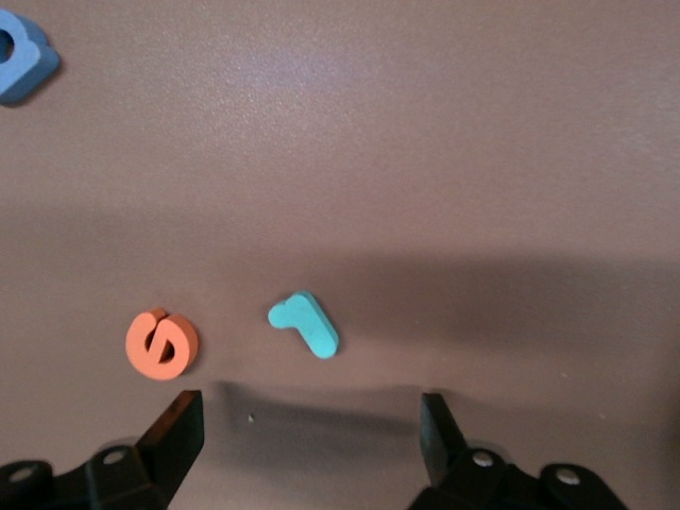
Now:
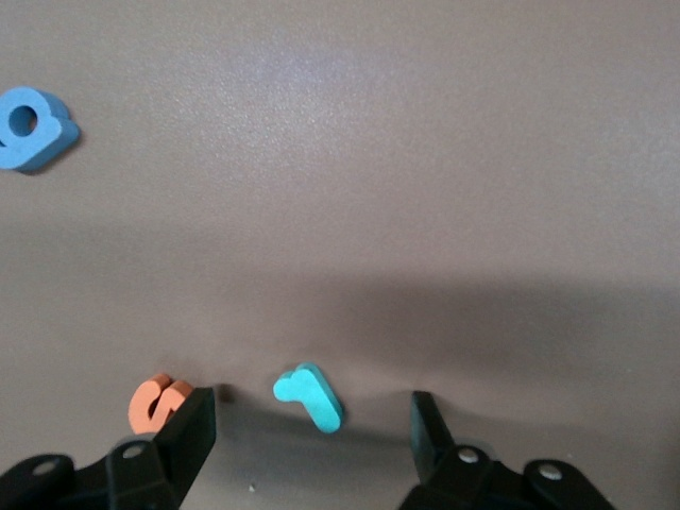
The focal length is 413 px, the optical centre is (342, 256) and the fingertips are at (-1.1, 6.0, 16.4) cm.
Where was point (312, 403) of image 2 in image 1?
[308, 328]
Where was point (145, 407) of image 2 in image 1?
[141, 340]
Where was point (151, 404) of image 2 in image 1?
[147, 336]
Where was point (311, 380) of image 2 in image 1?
[306, 306]
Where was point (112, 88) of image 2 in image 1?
[91, 12]
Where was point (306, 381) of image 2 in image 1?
[301, 308]
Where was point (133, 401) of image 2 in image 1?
[129, 333]
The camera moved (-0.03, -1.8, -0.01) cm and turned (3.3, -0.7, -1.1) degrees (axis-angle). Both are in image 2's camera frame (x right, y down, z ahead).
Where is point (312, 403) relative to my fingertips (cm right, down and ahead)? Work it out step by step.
Same point in image 1: (308, 328)
Lens distortion: small
Without the rotation = (308, 328) rotated by (-3.3, 0.7, 1.1) degrees = (311, 352)
Shift in y = 352 − 403 = -51 px
Pixels from centre = 352 − 256 = 96 px
Depth = (focal length × move down − pixels from centre × move ahead) ÷ shift = (413 × (-1.8) − 96 × (-0.01)) ÷ (-51) = (-743.4 − (-0.96)) ÷ (-51) = -742.44 ÷ (-51) = 14.6 cm
Right of the camera = (x − centre x) × depth ÷ focal length = (312 − 342) × 14.6 ÷ 413 = -1.1 cm
Down from the camera = (y − centre y) × depth ÷ focal length = (403 − 256) × 14.6 ÷ 413 = 5.2 cm
From the fingertips = (right, down, depth) − fingertips = (-1.1, 5.2, 14.6) − (-1.1, 6.0, 16.4) = (0.0, -0.8, -1.8) cm
Between the fingers? maybe
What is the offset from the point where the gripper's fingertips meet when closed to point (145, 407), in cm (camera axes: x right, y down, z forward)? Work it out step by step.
Same point in image 1: (141, 340)
Lens distortion: small
Without the rotation = (141, 340) rotated by (-3.3, 0.7, 1.1) degrees = (143, 361)
Shift in y = 361 − 407 = -46 px
Pixels from centre = 361 − 256 = 105 px
Depth = (focal length × move down − pixels from centre × move ahead) ÷ shift = (413 × (-1.8) − 105 × (-0.01)) ÷ (-46) = (-743.4 − (-1.05)) ÷ (-46) = -742.35 ÷ (-46) = 16.1 cm
Right of the camera ≈ -7.8 cm
Down from the camera ≈ 6.0 cm
From the fingertips = (right, down, depth) − fingertips = (-7.8, 6.0, 16.1) − (-1.1, 6.0, 16.4) = (-6.7, 0.0, -0.3) cm
Between the fingers? no
